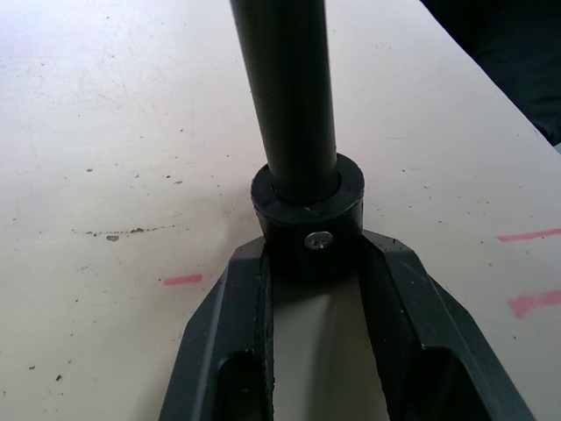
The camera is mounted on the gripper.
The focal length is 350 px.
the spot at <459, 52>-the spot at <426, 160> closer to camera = the spot at <426, 160>
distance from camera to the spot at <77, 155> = 0.14 m
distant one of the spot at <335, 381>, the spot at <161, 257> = the spot at <161, 257>
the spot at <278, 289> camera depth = 0.10 m
